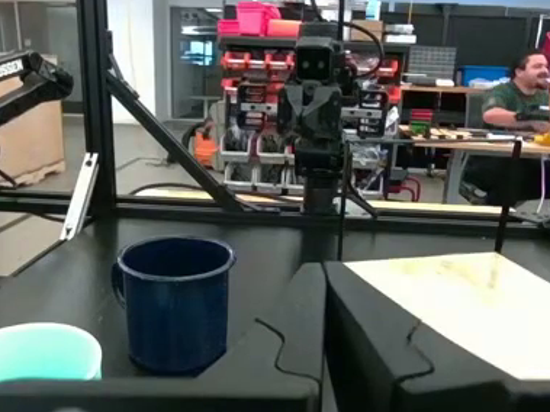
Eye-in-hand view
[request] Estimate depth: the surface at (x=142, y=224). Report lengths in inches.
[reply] 29.3 inches
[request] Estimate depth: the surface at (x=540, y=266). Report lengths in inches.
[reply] 24.7 inches
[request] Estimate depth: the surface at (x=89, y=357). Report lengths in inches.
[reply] 10.7 inches
